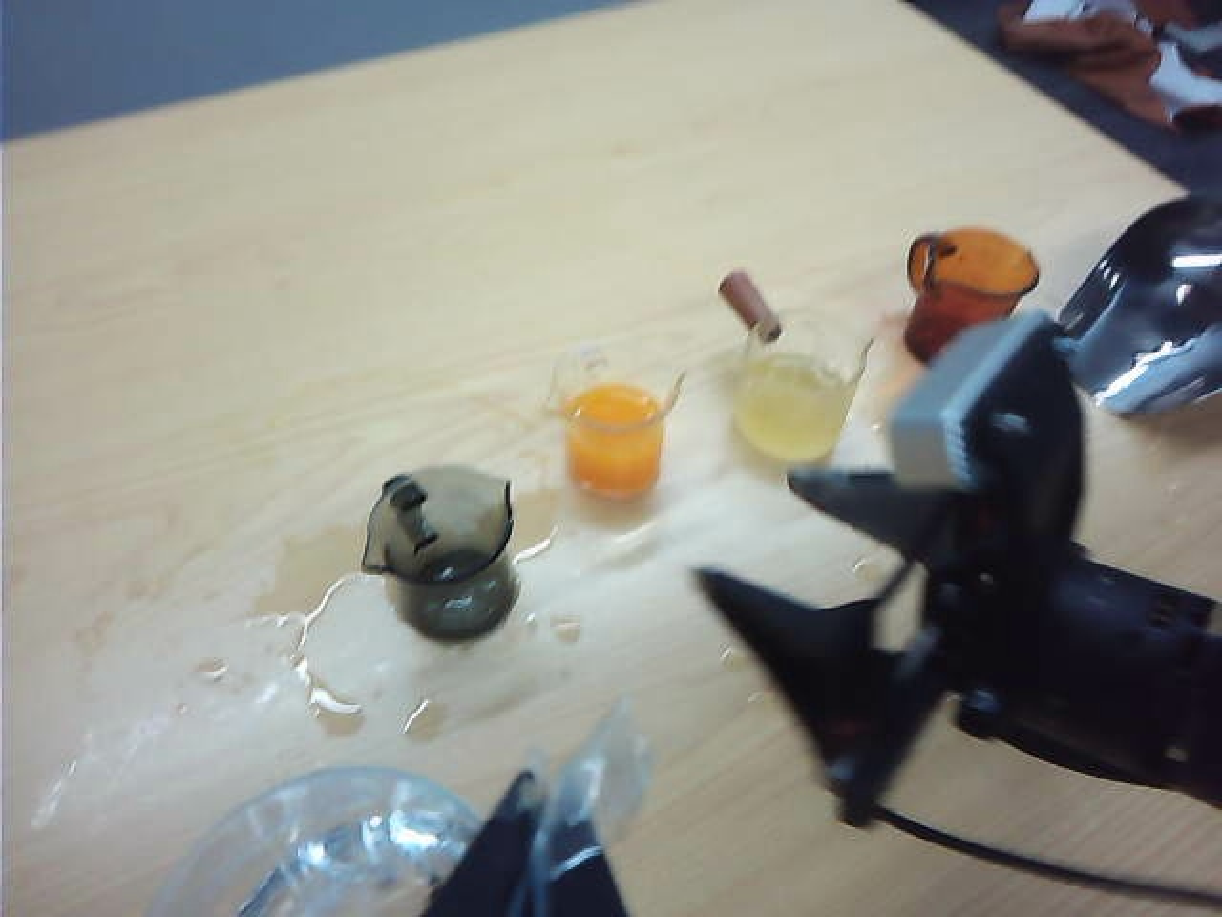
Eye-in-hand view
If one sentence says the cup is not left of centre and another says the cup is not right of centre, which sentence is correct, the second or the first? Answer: the first
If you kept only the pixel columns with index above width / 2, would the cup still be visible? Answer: yes
